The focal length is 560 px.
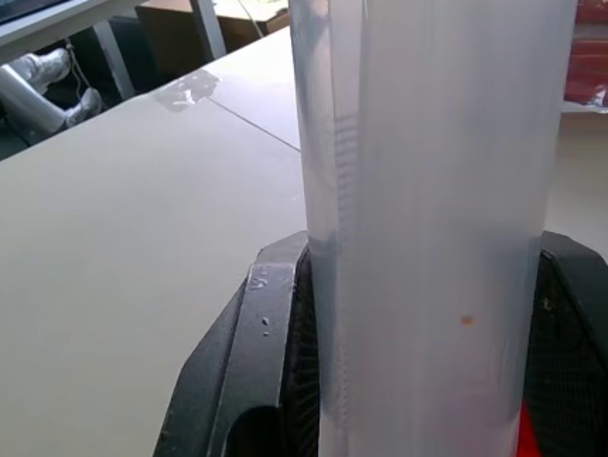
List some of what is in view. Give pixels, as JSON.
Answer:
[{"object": "syringe", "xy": [439, 212]}]

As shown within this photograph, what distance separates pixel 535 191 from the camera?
0.069 meters

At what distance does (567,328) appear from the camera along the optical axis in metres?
0.065

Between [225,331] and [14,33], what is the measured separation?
102.1 centimetres

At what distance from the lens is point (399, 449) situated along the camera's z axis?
0.079 meters

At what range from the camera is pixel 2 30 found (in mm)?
939

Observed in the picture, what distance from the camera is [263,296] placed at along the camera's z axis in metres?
0.072

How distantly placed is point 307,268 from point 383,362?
0.017 meters

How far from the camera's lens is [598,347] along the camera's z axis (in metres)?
0.059

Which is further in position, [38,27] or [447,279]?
[38,27]

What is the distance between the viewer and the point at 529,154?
67 millimetres

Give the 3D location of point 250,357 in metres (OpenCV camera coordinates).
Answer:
(-0.006, 0.015, 0.064)

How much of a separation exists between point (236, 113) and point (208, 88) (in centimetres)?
6.4

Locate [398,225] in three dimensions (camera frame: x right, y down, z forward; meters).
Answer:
(0.011, 0.000, 0.067)

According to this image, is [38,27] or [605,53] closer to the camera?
[605,53]

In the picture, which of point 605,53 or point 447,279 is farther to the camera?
point 605,53

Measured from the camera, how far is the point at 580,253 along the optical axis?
7.2 cm
